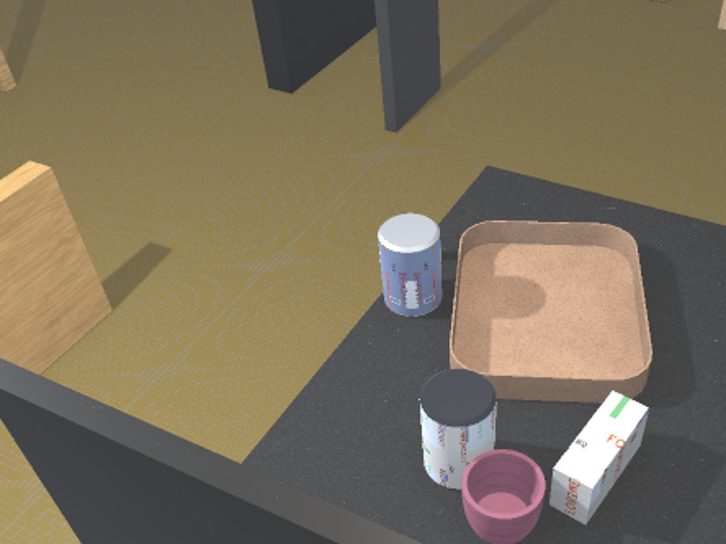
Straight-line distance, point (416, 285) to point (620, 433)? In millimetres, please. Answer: 315
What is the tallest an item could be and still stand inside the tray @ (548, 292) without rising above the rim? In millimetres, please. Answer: 37
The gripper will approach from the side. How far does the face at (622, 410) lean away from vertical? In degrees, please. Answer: 90
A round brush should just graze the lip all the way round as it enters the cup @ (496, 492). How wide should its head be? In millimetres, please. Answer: 69
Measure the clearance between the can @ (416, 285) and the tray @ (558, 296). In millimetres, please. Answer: 19
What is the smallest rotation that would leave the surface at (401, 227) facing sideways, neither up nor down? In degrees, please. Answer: 90
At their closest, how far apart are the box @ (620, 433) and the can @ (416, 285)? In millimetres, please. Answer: 267
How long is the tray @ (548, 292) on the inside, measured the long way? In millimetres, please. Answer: 276
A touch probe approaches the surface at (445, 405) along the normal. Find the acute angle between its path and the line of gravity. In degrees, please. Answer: 0
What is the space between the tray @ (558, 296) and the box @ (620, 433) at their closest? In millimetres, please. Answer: 36
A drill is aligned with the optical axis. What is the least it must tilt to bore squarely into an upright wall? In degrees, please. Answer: 40
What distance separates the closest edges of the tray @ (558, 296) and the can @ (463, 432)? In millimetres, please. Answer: 57
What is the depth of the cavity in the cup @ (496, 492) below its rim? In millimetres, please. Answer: 56
